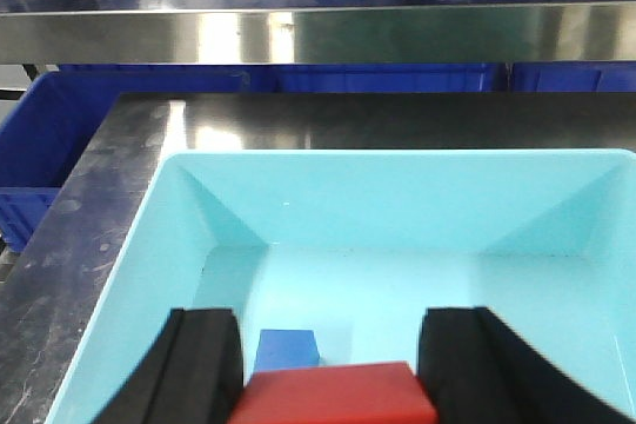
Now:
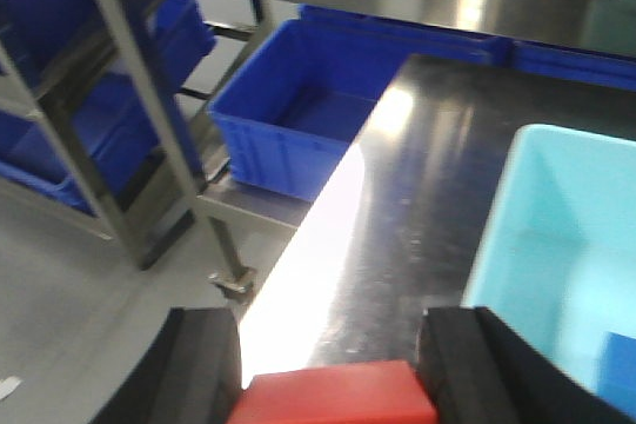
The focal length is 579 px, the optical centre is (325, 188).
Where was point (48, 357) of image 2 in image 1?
out of view
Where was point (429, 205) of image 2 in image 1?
hidden
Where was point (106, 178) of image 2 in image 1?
out of view
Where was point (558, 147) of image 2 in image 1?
[206, 166]
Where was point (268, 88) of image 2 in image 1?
[35, 148]
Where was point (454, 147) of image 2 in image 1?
hidden
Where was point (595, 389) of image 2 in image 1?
hidden
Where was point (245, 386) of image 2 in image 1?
on the gripper
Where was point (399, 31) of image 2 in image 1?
[157, 66]
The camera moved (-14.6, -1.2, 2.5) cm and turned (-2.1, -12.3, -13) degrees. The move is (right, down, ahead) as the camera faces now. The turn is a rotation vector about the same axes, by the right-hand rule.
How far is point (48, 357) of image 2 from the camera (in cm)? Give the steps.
Match in image 1: out of view, so can't triangulate
Depth ≈ 121.0 cm
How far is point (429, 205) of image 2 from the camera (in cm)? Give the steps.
Match in image 1: hidden, so can't triangulate
Depth ≈ 45.5 cm
